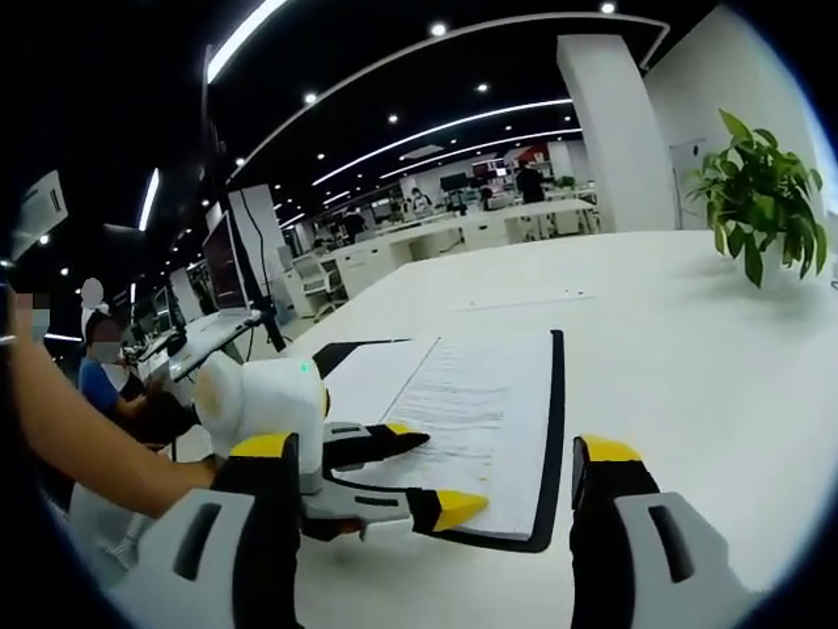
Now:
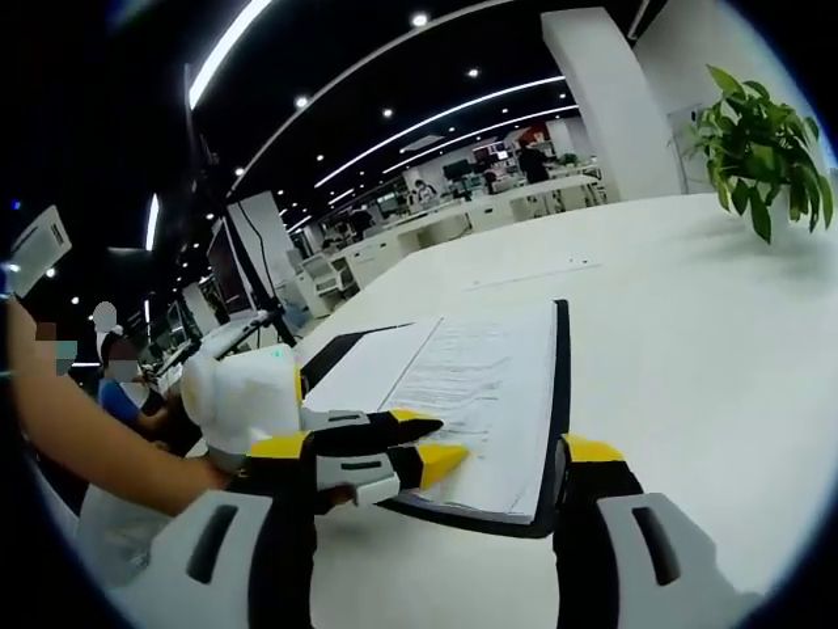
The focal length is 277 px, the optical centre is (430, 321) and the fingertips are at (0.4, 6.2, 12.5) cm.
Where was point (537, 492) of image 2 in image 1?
[534, 512]
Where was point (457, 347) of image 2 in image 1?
[455, 369]
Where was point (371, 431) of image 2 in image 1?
[370, 443]
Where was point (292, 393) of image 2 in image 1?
[319, 409]
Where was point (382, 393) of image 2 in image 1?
[382, 409]
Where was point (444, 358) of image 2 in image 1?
[442, 379]
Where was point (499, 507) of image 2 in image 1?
[498, 526]
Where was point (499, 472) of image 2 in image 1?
[500, 494]
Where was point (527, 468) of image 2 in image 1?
[525, 490]
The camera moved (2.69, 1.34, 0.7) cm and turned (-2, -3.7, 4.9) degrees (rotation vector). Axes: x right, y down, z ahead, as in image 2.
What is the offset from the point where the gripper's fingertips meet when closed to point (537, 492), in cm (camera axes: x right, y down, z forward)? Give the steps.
Same point in image 1: (534, 512)
Lens distortion: too large to triangulate
Depth ≈ 14.7 cm
Right of the camera ≈ 7.1 cm
Down from the camera ≈ 11.2 cm
Offset = (right, down, depth) - fingertips = (7.1, 11.2, 14.7) - (0.4, 6.2, 12.5) = (6.7, 5.0, 2.2) cm
Between the fingers? no
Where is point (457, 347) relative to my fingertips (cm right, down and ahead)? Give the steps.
Same point in image 1: (455, 369)
Lens distortion: small
Corrected for the turn = (455, 369) rotated by (2, 3.7, -4.9) degrees = (477, 356)
Disparity in x = 477 - 457 = 20 px
Pixels from centre = 477 - 430 = 47 px
Depth = (focal length × move right - pixels from centre × move ahead) / disparity = (277 × 2.69 - 47 × 0.7) / 20 = (745.13 - 32.9) / 20 = 712.23 / 20 = 35.6 cm
Right of the camera = (x - centre x) × depth / focal length = (457 - 430) × 35.6 / 277 = 3.5 cm
Down from the camera = (y - centre y) × depth / focal length = (347 - 321) × 35.6 / 277 = 3.3 cm
Offset = (right, down, depth) - fingertips = (3.5, 3.3, 35.6) - (0.4, 6.2, 12.5) = (3.1, -2.9, 23.1) cm
Between the fingers? no
